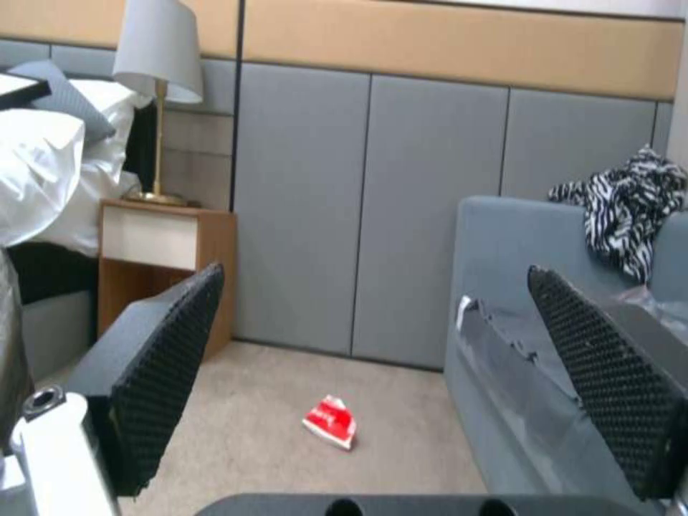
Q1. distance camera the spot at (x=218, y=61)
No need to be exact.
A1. Its depth is about 1.5 m.

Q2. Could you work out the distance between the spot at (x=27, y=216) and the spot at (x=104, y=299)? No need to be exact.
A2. Approximately 0.4 m.

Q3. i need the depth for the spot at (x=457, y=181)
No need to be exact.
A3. 1.4 m, roughly.

